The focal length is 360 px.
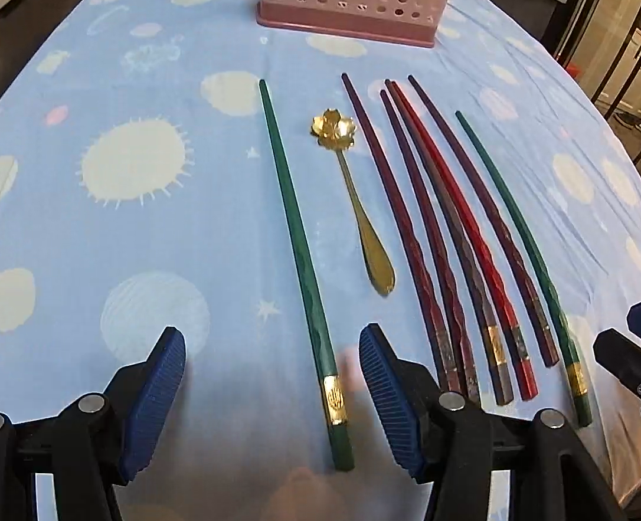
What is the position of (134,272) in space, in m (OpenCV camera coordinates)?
(-0.084, 0.006, 0.150)

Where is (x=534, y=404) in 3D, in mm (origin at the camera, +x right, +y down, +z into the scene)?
(112, 75, 153)

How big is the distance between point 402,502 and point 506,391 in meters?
0.071

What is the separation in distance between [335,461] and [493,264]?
5.15 inches

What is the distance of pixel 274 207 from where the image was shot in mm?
181

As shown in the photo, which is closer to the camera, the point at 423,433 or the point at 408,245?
the point at 423,433

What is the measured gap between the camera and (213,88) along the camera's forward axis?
0.719 ft

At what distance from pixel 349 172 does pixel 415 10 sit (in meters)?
0.217

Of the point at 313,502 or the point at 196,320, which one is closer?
the point at 313,502

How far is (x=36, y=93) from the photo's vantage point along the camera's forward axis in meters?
0.194

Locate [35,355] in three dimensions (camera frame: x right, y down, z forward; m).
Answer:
(-0.123, 0.045, 0.120)

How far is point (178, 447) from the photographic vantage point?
119 mm

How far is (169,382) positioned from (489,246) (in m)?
0.179

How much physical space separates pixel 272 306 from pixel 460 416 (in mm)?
99

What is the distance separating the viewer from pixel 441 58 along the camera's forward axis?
305 millimetres

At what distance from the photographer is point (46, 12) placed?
37.7 centimetres

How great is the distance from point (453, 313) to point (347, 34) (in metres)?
0.265

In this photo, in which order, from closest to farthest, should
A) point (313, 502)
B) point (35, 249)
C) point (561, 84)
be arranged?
point (313, 502), point (35, 249), point (561, 84)

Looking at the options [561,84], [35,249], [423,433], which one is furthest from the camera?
[561,84]

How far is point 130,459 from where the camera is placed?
2.38 inches

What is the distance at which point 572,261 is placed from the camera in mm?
206

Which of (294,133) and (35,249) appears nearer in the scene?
(35,249)

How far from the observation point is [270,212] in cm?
17.8
